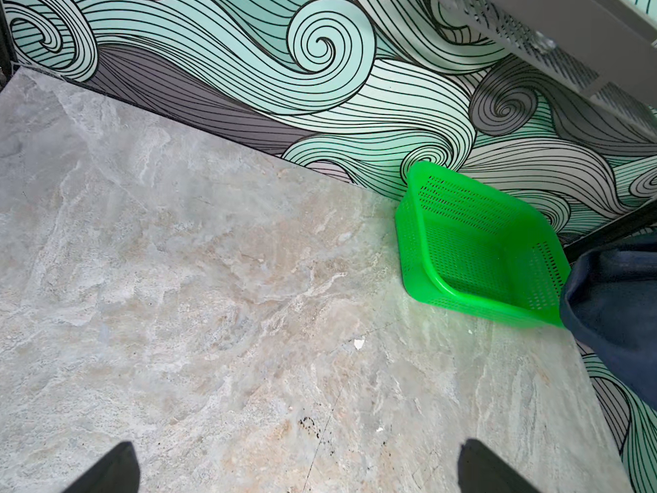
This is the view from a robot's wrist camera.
**Question:** How far does pixel (223, 491) lie from the point of view of this shot?
(a) 7 in (b) 4 in (c) 13 in (d) 2 in
**Answer:** c

**Question:** Please tell me the depth of pixel (176, 165) as seen from the camera.
(a) 13 in (b) 20 in (c) 32 in
**Answer:** b

**Question:** Is pixel (250, 455) nearer the camera than pixel (423, 48), or is it the reverse?
(a) pixel (250, 455) (b) pixel (423, 48)
**Answer:** a

**Question:** In terms of distance from the camera, does pixel (56, 355) exceed pixel (119, 41)?
(a) Yes (b) No
**Answer:** b

**Question:** In this picture, how far from the camera is pixel (529, 181)?
(a) 58 in (b) 29 in
**Answer:** b

**Question:** Pixel (423, 48) and pixel (119, 41): distance?
(a) 11 in (b) 18 in (c) 7 in
**Answer:** b

